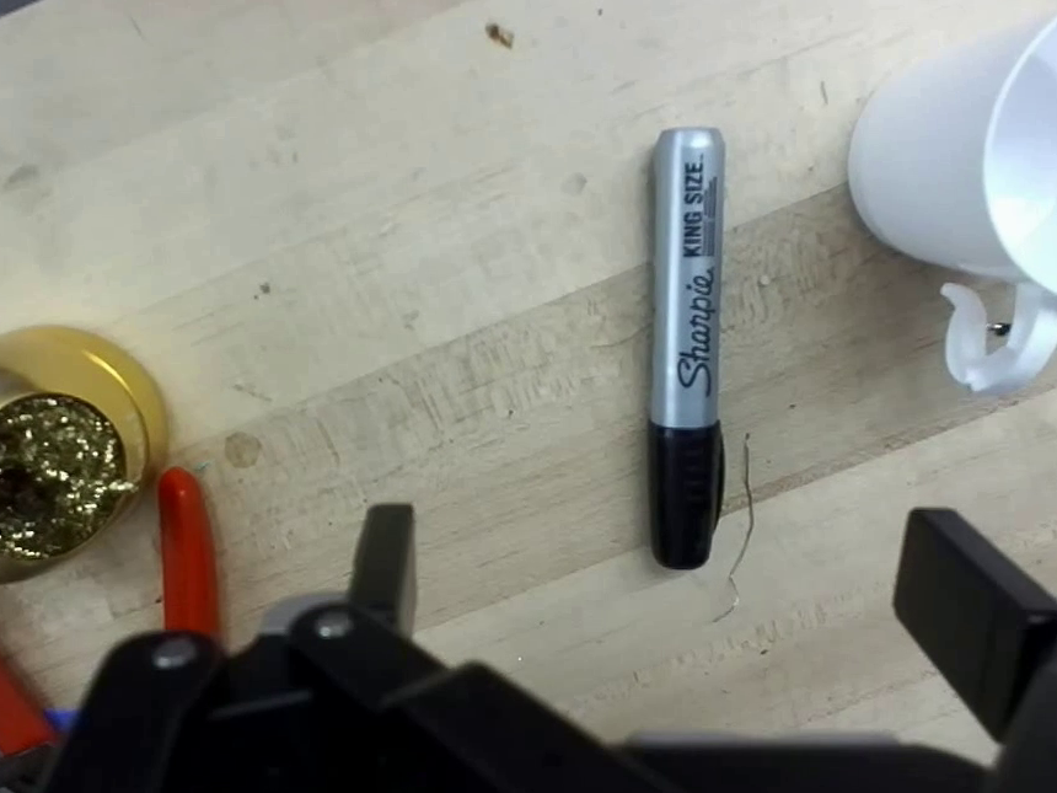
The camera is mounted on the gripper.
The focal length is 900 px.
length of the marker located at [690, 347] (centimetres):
13.9
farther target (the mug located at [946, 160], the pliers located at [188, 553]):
pliers
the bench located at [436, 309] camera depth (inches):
11.5
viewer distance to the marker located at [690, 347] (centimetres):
27.8
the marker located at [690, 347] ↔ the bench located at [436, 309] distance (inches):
3.2
